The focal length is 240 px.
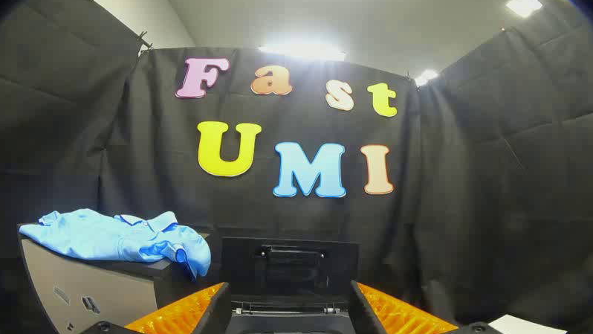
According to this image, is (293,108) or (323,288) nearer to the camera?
(323,288)

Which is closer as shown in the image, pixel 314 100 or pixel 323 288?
pixel 323 288

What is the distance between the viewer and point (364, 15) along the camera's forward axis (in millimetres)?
2009

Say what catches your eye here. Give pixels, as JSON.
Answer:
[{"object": "blue clothes", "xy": [119, 236]}, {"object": "cabinet", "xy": [91, 288]}]

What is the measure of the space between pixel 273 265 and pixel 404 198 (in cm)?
90.6

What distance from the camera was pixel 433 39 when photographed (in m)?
2.094

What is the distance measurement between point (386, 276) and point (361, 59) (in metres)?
2.770

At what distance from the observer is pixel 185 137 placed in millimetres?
1156

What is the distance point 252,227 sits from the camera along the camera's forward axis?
111.3 cm

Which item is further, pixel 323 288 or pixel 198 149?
pixel 198 149

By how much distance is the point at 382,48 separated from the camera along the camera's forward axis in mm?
2476

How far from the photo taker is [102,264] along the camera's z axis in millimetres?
243

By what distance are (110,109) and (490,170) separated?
1.870 m

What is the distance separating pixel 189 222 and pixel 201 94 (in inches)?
31.10

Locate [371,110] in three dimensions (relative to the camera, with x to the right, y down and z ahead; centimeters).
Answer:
(43.9, -38.9, 135.5)

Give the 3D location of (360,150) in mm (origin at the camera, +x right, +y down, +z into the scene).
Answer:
(341, -104, 1268)

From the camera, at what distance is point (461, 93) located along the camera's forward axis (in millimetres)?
1027

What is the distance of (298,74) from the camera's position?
1.372 metres
